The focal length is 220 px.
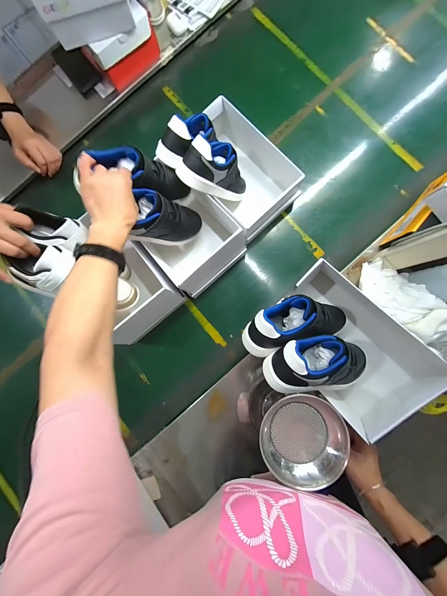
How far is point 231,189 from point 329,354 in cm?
40.8

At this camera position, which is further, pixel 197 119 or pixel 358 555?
pixel 197 119

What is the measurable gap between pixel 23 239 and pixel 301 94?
0.816m

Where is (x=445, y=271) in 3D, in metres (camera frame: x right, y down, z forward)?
(0.452, -0.054, 0.450)

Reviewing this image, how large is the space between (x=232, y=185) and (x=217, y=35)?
557 millimetres

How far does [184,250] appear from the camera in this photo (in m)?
0.578

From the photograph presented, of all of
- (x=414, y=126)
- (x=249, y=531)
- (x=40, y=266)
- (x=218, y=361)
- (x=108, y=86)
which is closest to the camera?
(x=249, y=531)

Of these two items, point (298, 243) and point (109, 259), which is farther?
point (298, 243)

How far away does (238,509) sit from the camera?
237mm

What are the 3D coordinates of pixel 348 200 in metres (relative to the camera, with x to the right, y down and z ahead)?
(0.354, -0.277, 0.626)

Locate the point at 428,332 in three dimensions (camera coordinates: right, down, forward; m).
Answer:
(0.393, 0.067, 0.423)

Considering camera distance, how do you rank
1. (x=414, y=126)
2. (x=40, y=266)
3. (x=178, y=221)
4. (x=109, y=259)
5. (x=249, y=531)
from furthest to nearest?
1. (x=414, y=126)
2. (x=178, y=221)
3. (x=40, y=266)
4. (x=109, y=259)
5. (x=249, y=531)

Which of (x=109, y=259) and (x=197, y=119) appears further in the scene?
(x=197, y=119)

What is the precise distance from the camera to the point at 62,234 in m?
0.409

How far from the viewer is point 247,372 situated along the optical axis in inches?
24.40

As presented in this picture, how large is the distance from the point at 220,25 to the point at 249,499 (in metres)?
1.128

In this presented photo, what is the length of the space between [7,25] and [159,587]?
158.8 cm

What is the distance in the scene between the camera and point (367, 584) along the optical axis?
0.675 feet

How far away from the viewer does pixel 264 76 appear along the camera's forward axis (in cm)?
67.4

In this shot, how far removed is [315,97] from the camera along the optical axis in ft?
2.068

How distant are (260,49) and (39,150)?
70.6 centimetres

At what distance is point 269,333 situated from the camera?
36.2cm

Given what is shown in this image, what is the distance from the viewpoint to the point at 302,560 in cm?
21.6
